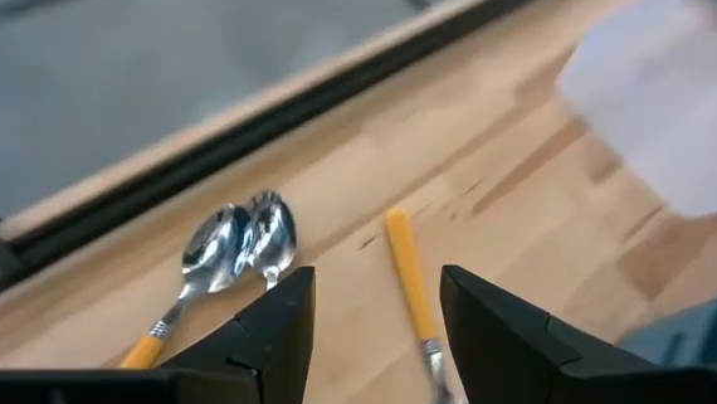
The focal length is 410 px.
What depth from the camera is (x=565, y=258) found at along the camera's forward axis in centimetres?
32.1

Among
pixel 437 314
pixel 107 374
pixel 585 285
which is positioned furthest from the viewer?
pixel 585 285

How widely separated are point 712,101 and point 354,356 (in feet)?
1.416

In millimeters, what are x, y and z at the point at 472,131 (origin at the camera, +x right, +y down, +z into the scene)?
(98, -61, 357)

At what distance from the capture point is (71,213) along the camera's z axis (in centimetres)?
26.5

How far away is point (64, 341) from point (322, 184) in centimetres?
19.9

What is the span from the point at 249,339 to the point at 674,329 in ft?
0.951

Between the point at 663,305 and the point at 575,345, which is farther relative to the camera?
the point at 663,305

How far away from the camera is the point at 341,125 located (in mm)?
339

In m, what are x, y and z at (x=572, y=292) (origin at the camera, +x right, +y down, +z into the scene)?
(0.162, 0.069, 0.311)

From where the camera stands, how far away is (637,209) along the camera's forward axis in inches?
13.82

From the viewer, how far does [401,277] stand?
293mm

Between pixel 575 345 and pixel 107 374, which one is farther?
pixel 575 345

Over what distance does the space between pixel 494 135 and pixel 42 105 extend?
121.2 cm

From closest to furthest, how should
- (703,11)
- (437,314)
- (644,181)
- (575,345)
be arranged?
1. (575,345)
2. (437,314)
3. (644,181)
4. (703,11)

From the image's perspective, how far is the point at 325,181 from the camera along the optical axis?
0.316 meters

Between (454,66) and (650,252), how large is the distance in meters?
0.229

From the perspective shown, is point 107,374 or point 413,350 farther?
point 413,350

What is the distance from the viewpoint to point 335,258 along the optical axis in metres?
0.293

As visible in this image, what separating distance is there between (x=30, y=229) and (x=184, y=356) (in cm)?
26.9

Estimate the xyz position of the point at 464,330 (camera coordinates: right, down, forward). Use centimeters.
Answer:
(2.3, 2.8, 9.0)

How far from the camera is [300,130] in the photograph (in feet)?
1.086

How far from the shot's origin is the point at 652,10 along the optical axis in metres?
0.434
